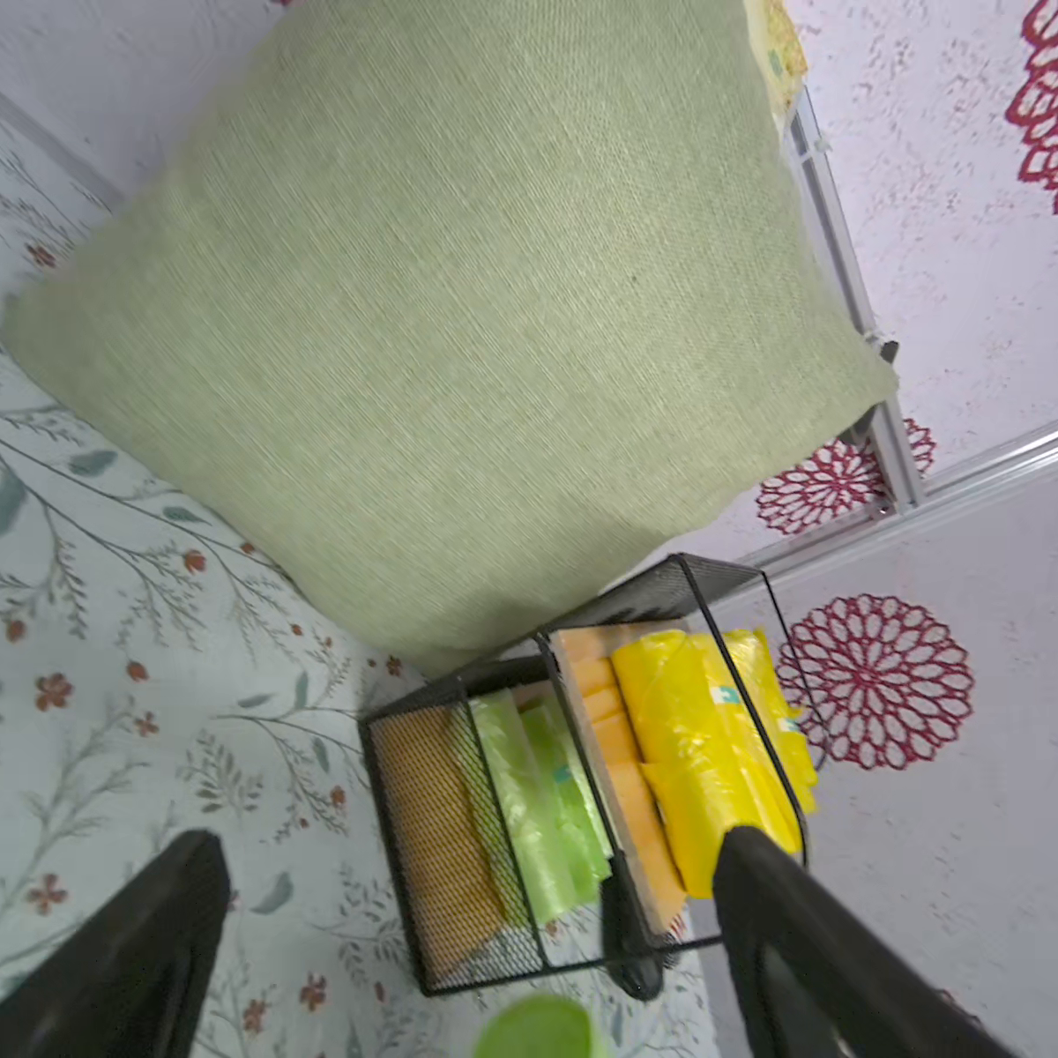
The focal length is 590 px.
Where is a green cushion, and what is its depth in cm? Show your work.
Position in the image: (453, 317)
Edges: (180, 486), (762, 85)
Apparent size = sqrt((762 - 180)^2 + (486 - 85)^2) = 707 px
Real size ≈ 34.3 cm
Depth = focal length * real size / apparent size = 590 * 34.3 / 707 = 28.6 cm
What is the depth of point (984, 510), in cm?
73.0
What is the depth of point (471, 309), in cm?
26.4
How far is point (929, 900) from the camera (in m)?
0.613
